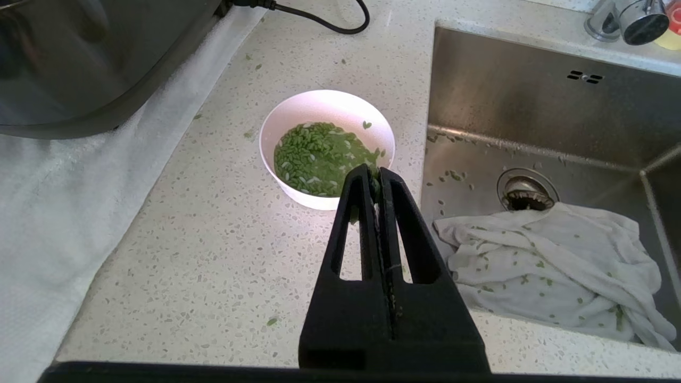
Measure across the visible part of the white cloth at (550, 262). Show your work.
Actual span: about 33.4 cm
Edges: (442, 240), (660, 285)
Span in pixels = sqrt((660 - 442)^2 + (285 - 240)^2) = 223 px
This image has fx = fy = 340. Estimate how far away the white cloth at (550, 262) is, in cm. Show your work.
Distance = focal length * actual span / span in pixels = 340 * 33.4 / 223 = 50.9 cm
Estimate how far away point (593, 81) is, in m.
0.555
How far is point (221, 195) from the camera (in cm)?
34.6
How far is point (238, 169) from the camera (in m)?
0.361
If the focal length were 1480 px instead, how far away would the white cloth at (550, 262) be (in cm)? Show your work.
Distance = focal length * actual span / span in pixels = 1480 * 33.4 / 223 = 221.7 cm
